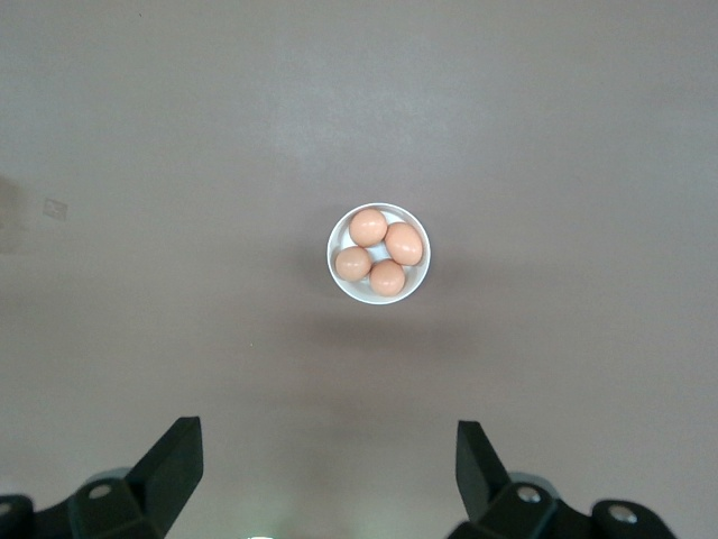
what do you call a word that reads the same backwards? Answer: A palindrome
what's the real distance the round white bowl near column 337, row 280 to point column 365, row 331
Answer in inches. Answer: 3.7
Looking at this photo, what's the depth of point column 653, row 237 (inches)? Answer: 21.1
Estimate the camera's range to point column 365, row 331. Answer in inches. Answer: 22.6
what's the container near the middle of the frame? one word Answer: Bowl
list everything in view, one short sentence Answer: A white bowl holding four brown eggs on a plain grey surface, with two black gripper fingers at the bottom edge.
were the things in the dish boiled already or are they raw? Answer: Can't tell from a photo.
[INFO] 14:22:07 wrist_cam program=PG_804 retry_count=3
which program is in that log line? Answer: PG_804
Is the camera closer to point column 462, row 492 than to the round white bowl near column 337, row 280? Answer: yes
